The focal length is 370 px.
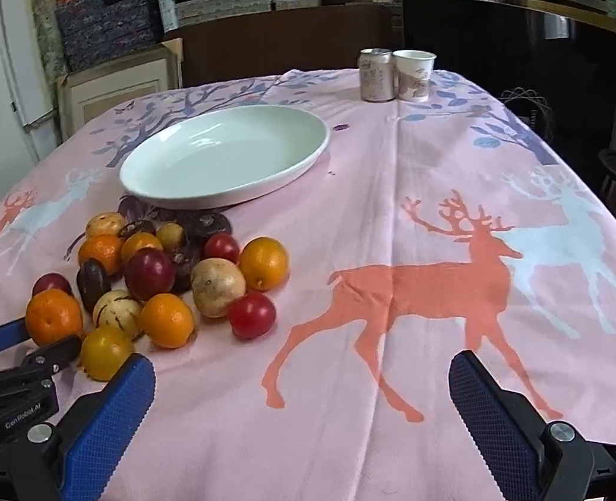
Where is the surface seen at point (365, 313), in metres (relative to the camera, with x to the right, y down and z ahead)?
(0.039, 0.042, 0.241)

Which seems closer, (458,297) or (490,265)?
(458,297)

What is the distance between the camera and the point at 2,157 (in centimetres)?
108.9

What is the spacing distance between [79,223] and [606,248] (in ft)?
1.832

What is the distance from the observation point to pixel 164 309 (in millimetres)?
225

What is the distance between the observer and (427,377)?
195mm

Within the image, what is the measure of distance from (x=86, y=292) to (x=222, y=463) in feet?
0.563

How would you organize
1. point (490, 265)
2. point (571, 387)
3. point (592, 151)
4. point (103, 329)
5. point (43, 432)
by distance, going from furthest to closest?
point (592, 151) > point (490, 265) > point (103, 329) > point (571, 387) > point (43, 432)

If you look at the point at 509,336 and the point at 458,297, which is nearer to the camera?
the point at 509,336

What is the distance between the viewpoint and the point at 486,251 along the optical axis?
0.916 feet

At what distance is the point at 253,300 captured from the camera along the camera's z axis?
235mm

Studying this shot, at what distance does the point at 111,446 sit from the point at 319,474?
0.372ft

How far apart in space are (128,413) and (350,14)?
1418 mm

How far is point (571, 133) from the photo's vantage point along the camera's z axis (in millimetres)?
1173

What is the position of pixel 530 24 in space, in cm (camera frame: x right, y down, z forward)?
(82.9, -84.1, 97.8)

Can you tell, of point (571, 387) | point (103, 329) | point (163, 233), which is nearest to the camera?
point (571, 387)

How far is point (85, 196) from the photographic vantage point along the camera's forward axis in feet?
1.394

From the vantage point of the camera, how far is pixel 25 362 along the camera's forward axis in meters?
0.163

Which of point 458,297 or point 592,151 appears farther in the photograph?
point 592,151

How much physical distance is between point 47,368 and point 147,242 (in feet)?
0.462

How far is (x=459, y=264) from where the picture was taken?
0.887ft

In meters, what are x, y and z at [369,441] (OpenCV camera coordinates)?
(0.031, 0.097, 0.167)

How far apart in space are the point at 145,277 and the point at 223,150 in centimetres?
27.8
